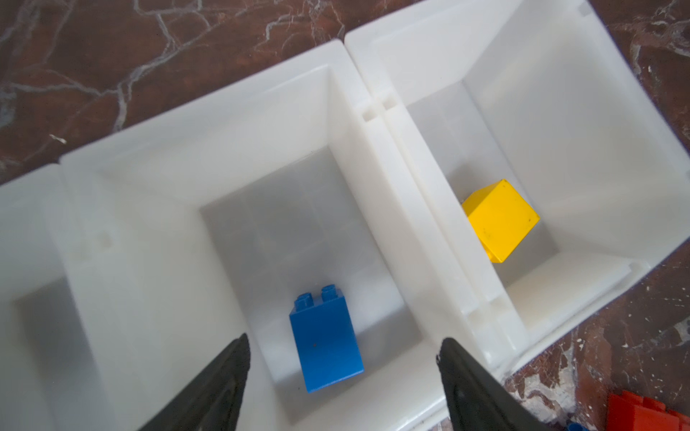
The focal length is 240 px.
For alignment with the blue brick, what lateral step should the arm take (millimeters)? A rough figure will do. 10 to the left
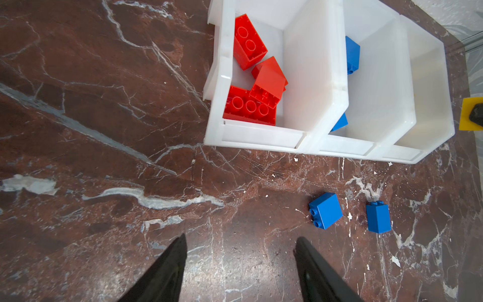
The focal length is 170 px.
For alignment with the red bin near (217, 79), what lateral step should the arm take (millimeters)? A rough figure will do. 17 to the left
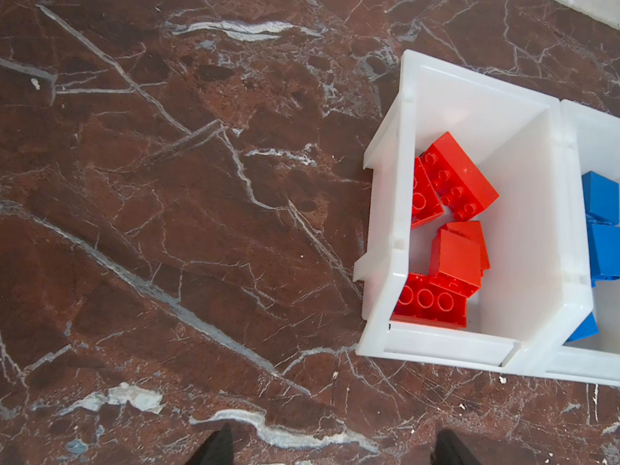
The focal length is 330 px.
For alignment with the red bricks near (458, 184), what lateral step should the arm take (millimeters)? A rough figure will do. 98 to the right
